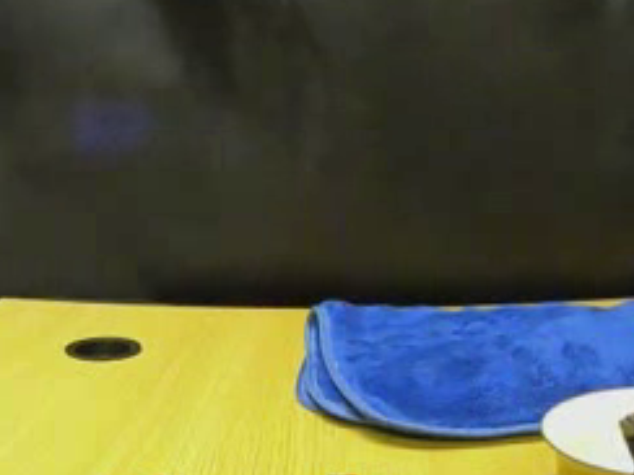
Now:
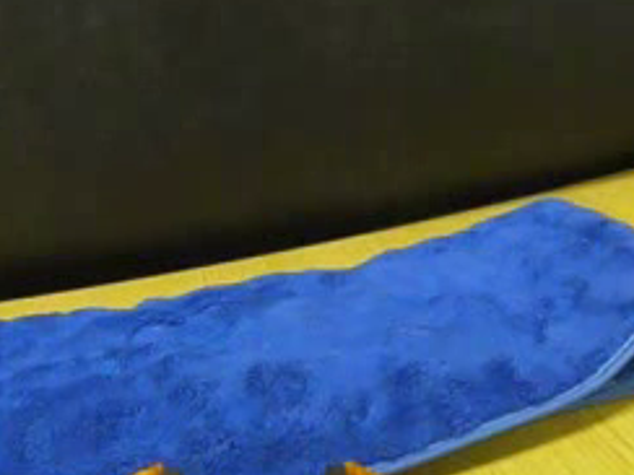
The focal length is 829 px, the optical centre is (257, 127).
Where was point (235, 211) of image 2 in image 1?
[510, 266]
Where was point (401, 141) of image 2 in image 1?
out of view
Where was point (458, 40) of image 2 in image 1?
out of view
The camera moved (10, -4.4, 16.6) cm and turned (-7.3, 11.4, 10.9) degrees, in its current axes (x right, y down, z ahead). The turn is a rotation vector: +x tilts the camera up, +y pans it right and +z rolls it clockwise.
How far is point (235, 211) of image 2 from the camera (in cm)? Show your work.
In image 1: (510, 266)
Lens distortion: too large to triangulate
Depth ≈ 51.2 cm
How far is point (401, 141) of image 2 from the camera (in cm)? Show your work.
In image 1: out of view, so can't triangulate
Depth ≈ 51.0 cm
